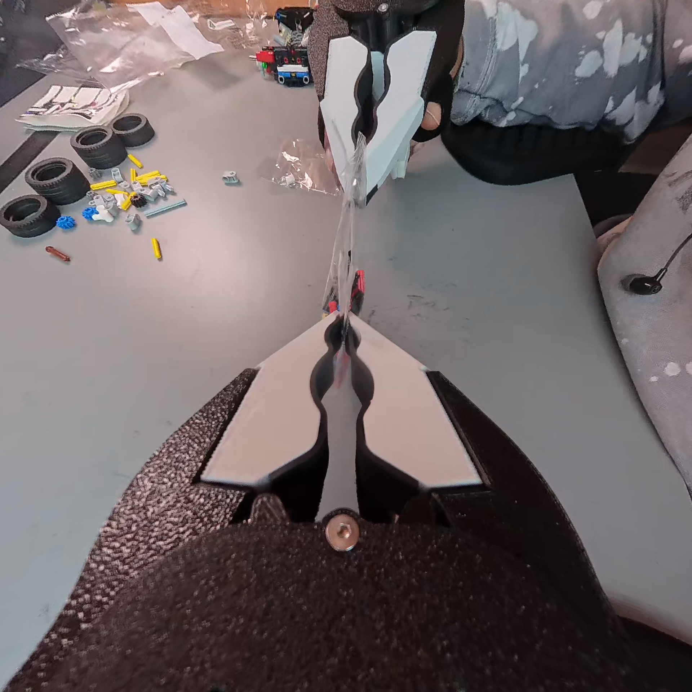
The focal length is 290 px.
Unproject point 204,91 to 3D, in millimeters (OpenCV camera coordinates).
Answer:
(-186, -337, 383)

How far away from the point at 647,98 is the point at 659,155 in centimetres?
152.9

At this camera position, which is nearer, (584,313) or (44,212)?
(584,313)

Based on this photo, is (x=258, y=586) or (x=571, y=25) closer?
(x=258, y=586)

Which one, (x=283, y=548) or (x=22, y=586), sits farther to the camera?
(x=22, y=586)

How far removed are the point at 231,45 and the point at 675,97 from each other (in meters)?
0.496

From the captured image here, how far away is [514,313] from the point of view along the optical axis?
225mm

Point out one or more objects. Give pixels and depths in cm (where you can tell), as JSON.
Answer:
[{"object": "booklet", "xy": [75, 105], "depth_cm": 35.4}, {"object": "small clear plastic bag", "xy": [346, 239]}, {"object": "partly built toy vehicle", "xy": [288, 63], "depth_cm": 37.2}, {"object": "grey table", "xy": [187, 318], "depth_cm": 22.8}]

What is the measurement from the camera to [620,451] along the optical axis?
0.179 m

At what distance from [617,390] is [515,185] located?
21.2cm

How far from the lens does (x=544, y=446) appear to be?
0.182 m

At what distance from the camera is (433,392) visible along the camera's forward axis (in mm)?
88

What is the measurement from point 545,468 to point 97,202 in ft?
1.408

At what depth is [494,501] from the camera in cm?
6.0

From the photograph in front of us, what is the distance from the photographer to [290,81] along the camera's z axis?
0.383m

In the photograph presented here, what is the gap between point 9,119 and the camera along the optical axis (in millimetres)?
360

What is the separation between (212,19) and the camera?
0.398m

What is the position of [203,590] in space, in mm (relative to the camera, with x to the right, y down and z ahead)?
(-22, 38, 45)
